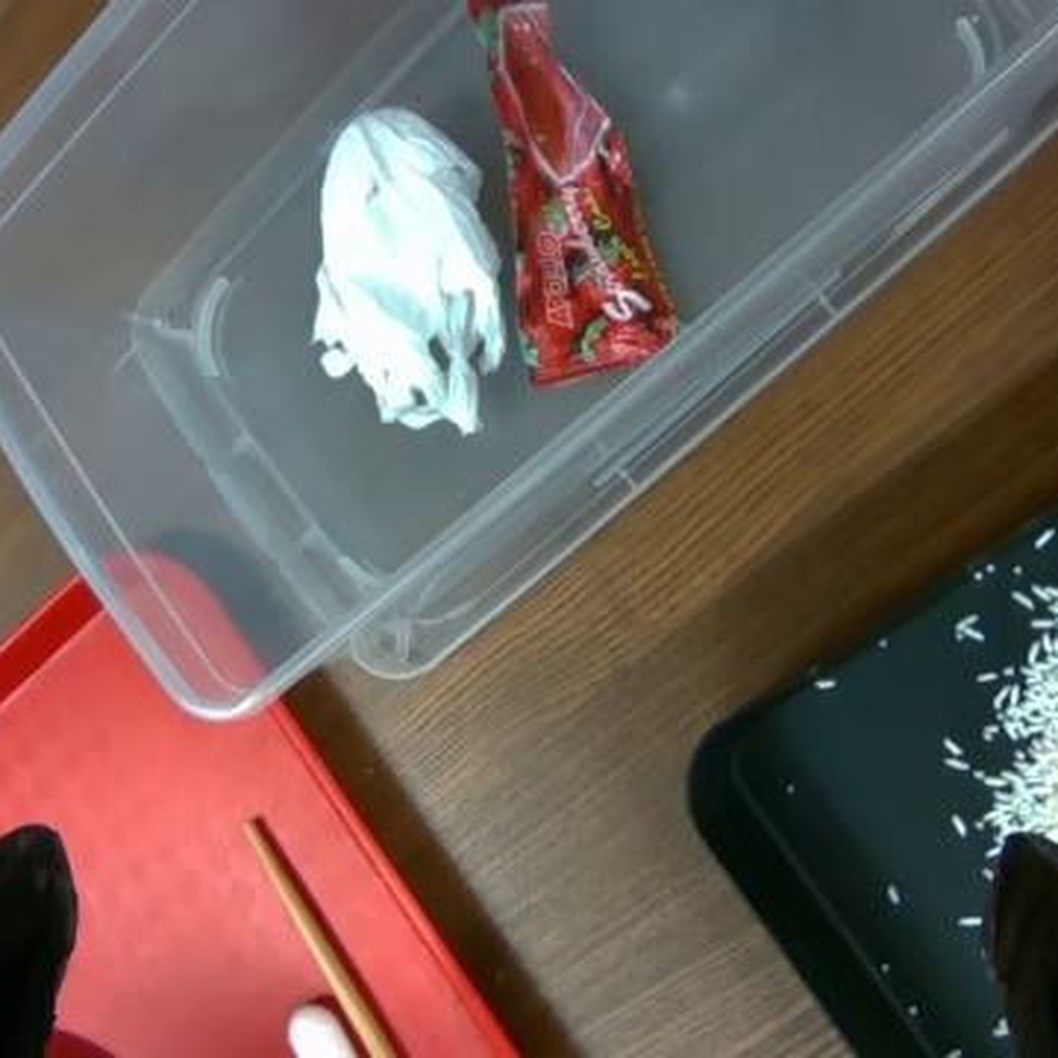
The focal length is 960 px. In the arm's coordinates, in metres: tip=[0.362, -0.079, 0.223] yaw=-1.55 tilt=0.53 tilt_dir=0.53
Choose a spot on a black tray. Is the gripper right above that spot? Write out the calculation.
Black tray: pixel (827, 794)
Spot straight below the gripper: (726, 652)
Gap right in the picture ≈ 0.032 m
Gap up in the picture ≈ -0.045 m
Picture right, in the arm's axes = (cos(yaw), sin(yaw)) = (cos(-1.55), sin(-1.55)) = (0.021, -1.000)
Picture up, in the arm's axes = (-sin(yaw), cos(yaw)) = (1.000, 0.021)
Move = gap right · picture right + gap up · picture up = 0.032 · (0.021, -1.000) + (-0.045) · (1.000, 0.021) = (-0.044, -0.033) m
Target = tip + move = (0.362, -0.079) + (-0.044, -0.033) = (0.318, -0.112) m
Length of the move = √((-0.044)² + (-0.033)²) = 0.055 m
Lined up (within 0.02 m)? 0.055 ≥ 0.02, so no
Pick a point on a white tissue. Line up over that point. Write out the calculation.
White tissue: pixel (409, 254)
Spot straight below the gripper: (726, 652)
Gap right in the picture ≈ -0.100 m
Gap up in the picture ≈ 0.131 m
Picture right, in the arm's axes = (cos(yaw), sin(yaw)) = (cos(-1.55), sin(-1.55)) = (0.021, -1.000)
Picture up, in the arm's axes = (-sin(yaw), cos(yaw)) = (1.000, 0.021)
Move = gap right · picture right + gap up · picture up = -0.100 · (0.021, -1.000) + 0.131 · (1.000, 0.021) = (0.129, 0.103) m
Target = tip + move = (0.362, -0.079) + (0.129, 0.103) = (0.491, 0.024) m
Length of the move = √(0.129² + 0.103²) = 0.165 m
Already lined up (within 0.02 m)? 0.165 ≥ 0.02, so no
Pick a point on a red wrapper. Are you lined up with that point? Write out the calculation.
Red wrapper: pixel (601, 324)
Spot straight below the gripper: (726, 652)
Gap right in the picture ≈ -0.037 m
Gap up in the picture ≈ 0.105 m
Picture right, in the arm's axes = (cos(yaw), sin(yaw)) = (cos(-1.55), sin(-1.55)) = (0.021, -1.000)
Picture up, in the arm's axes = (-sin(yaw), cos(yaw)) = (1.000, 0.021)
Move = gap right · picture right + gap up · picture up = -0.037 · (0.021, -1.000) + 0.105 · (1.000, 0.021) = (0.104, 0.039) m
Target = tip + move = (0.362, -0.079) + (0.104, 0.039) = (0.466, -0.040) m
Length of the move = √(0.104² + 0.039²) = 0.111 m
Lined up (within 0.02 m)? 0.111 ≥ 0.02, so no
